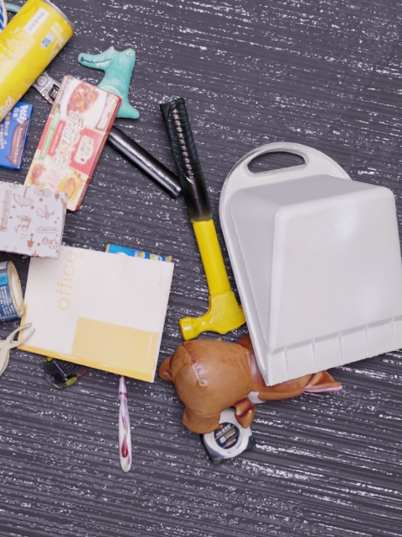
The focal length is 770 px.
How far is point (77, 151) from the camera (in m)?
0.961
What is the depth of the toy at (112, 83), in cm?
98.7
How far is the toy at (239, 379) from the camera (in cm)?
96.2
